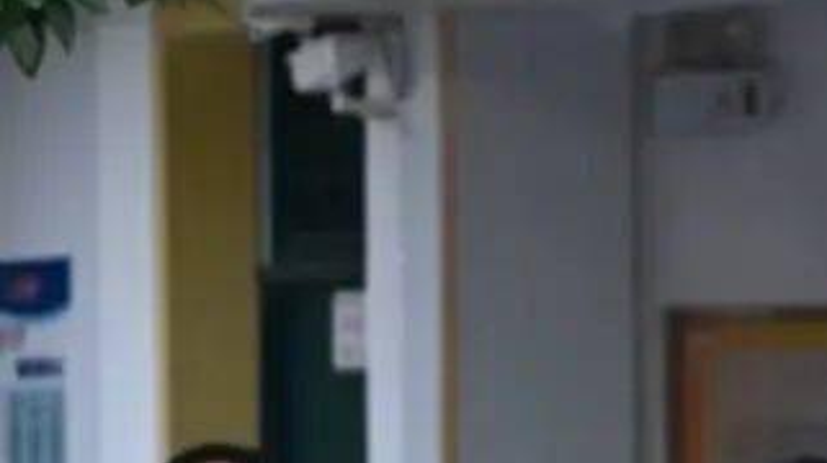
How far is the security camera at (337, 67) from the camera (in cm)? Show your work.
Endpoints: (286, 73), (404, 73)
Real size ≈ 29.7 cm
Size in the image = 404 − 286 = 118 px
Focal length ≈ 10510 px
Depth = focal length × real size ÷ size in the image = 10510 × 29.7 ÷ 118 = 2645.3 cm
